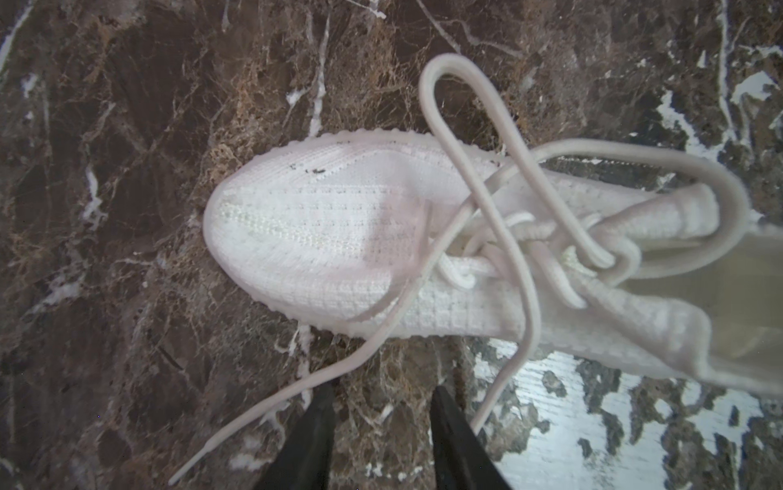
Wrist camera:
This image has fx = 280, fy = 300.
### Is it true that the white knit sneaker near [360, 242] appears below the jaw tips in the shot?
No

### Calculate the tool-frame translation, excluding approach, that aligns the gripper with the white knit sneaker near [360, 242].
Left: 0.8 cm, then up: 3.5 cm

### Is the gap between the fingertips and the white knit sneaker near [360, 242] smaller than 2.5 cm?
No

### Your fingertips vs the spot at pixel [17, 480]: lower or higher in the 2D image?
Higher

